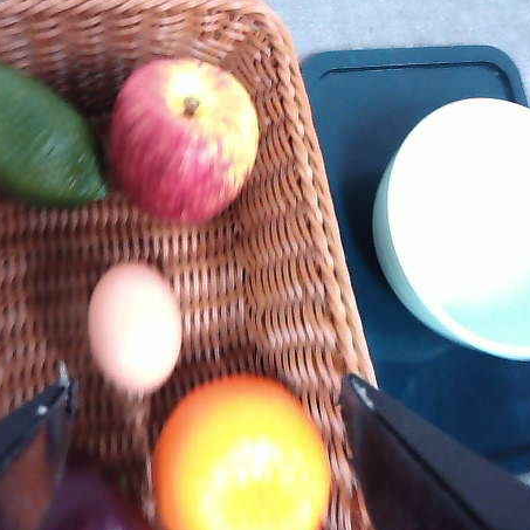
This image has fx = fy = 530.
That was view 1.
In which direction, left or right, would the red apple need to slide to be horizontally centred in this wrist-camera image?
Right.

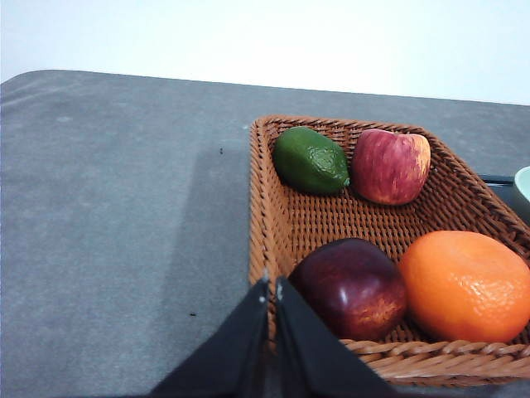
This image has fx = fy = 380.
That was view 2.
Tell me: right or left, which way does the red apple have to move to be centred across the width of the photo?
Left.

